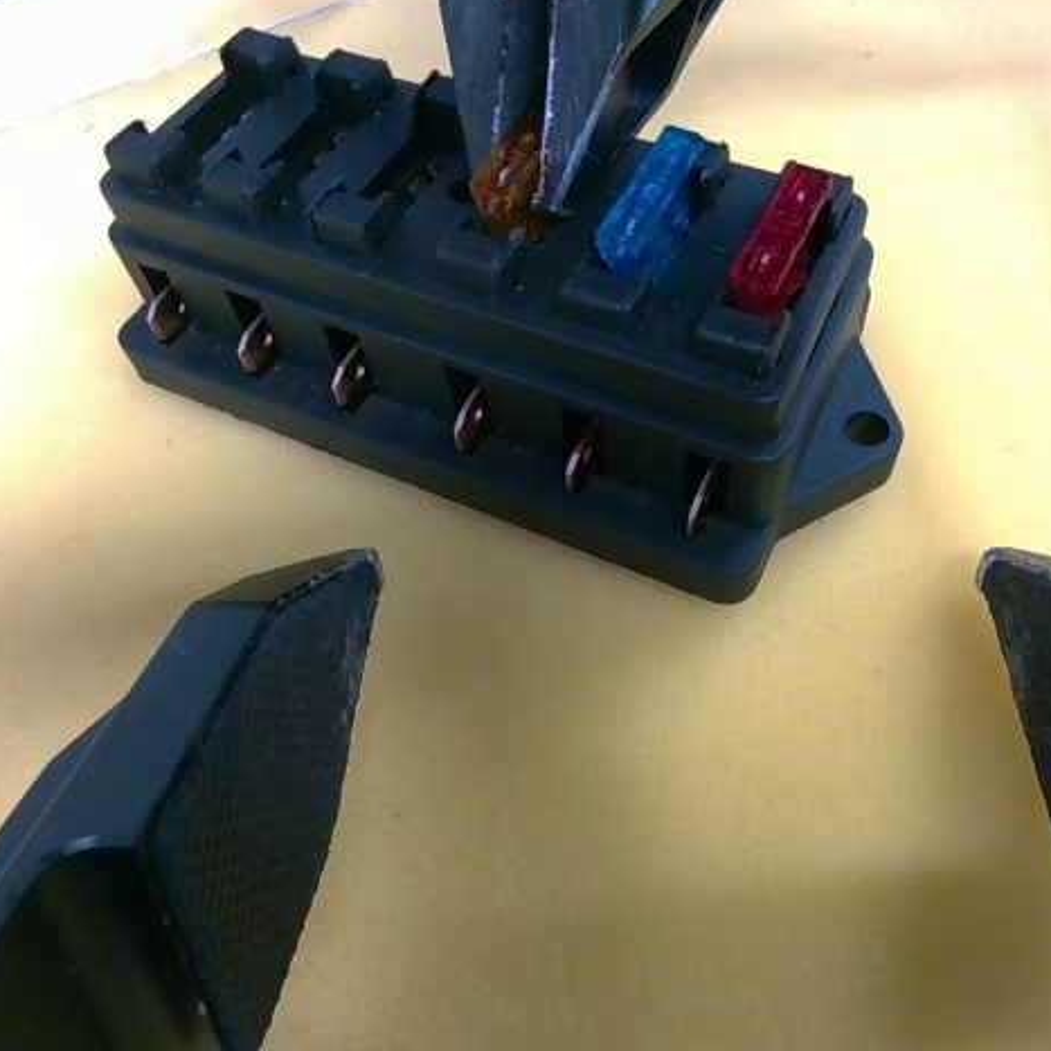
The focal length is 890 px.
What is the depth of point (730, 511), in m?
0.11
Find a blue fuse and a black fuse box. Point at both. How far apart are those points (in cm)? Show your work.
Blue fuse: pixel (640, 230), depth ≈ 9.8 cm
Black fuse box: pixel (331, 291), depth ≈ 11.0 cm
Difference in the image plane ≈ 3.8 cm
Depth difference = 11.0 − 9.8 = 1.2 cm
Total distance = √(difference in the image plane² + depth difference²) = √(3.8² + 1.2²) = 4.0 cm
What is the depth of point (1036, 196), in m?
0.15
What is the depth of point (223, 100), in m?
0.12
